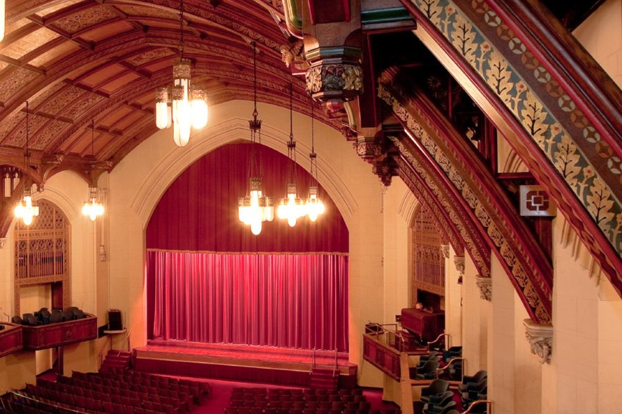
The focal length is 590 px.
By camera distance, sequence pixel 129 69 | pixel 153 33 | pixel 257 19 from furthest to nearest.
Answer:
1. pixel 129 69
2. pixel 153 33
3. pixel 257 19

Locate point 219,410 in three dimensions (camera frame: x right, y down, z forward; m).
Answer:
(-2.42, 5.23, 15.12)

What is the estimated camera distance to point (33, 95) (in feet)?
43.8

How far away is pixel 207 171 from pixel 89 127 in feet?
14.5

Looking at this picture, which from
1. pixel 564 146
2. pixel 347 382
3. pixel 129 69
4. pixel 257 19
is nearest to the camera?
pixel 564 146

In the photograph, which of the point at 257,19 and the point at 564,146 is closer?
the point at 564,146

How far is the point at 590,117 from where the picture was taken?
1.92 m

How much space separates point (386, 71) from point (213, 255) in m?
16.3

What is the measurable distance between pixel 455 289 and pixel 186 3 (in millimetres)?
9092

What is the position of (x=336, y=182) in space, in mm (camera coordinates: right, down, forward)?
(605, -748, 18619)

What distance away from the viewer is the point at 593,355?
19.2ft

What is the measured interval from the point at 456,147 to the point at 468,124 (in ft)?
2.24

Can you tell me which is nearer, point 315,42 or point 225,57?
point 315,42

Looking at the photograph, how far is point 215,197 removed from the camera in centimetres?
1990

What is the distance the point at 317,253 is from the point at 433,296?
12.2 ft

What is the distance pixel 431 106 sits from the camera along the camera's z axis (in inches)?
211

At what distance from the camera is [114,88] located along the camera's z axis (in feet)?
52.2

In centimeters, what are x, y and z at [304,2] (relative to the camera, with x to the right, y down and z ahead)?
(-4, -68, 201)

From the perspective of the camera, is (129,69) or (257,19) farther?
(129,69)

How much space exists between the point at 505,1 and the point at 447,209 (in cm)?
688

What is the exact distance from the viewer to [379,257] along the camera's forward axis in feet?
60.7

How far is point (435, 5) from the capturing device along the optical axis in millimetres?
1961

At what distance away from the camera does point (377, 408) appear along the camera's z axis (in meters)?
15.7
